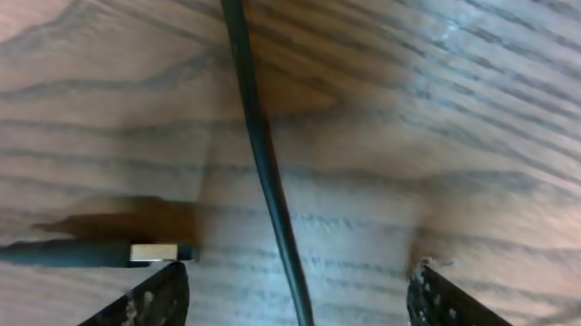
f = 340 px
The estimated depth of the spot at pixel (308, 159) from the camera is 3.4 in.
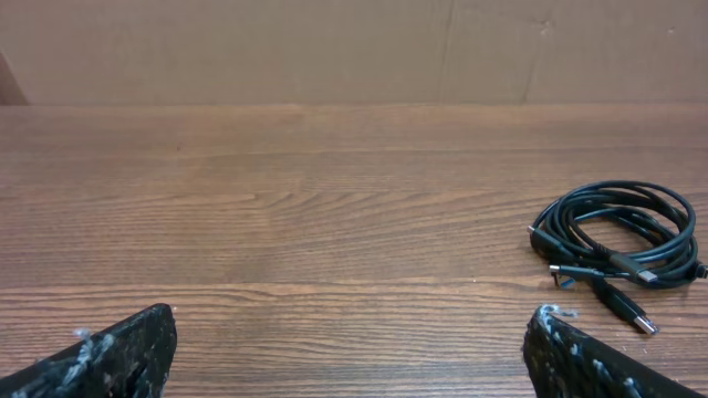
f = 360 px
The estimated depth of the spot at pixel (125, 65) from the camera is 21.5 in.
